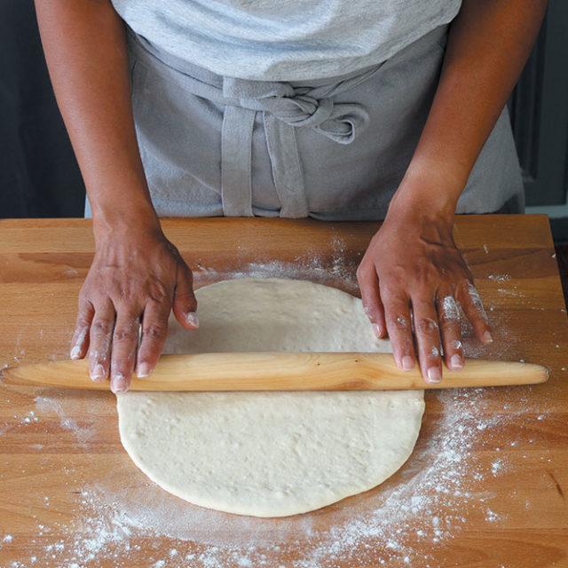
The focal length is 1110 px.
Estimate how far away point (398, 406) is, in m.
1.07
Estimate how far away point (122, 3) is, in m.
1.15
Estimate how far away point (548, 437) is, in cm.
104.5
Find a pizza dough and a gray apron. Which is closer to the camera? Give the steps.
Pizza dough: pixel (272, 424), depth ≈ 105.1 cm
Gray apron: pixel (297, 139), depth ≈ 120.2 cm
Comparison: 105.1 < 120.2
Closer to the camera: pizza dough
